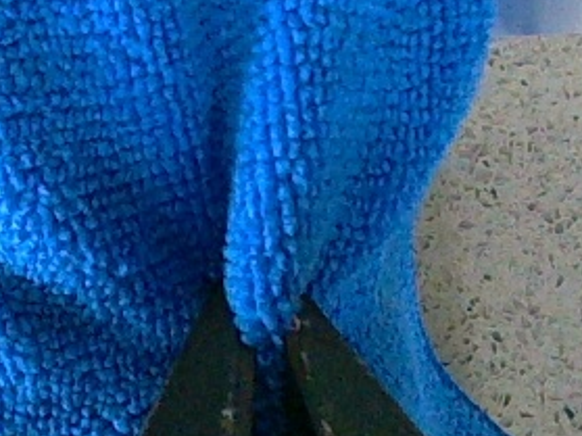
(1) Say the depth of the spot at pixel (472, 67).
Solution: The spot at pixel (472, 67) sits about 0.106 m away.
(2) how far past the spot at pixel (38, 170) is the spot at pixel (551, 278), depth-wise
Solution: The gap is 0.136 m.
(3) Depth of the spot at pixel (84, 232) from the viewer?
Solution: Looks like 0.091 m.
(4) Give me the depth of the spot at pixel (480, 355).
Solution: Approximately 0.224 m.
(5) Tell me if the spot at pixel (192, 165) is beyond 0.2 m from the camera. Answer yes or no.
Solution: no
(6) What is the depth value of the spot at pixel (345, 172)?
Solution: It's 0.097 m away.
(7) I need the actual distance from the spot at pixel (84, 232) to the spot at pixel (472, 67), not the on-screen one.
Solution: Straight line: 0.052 m.
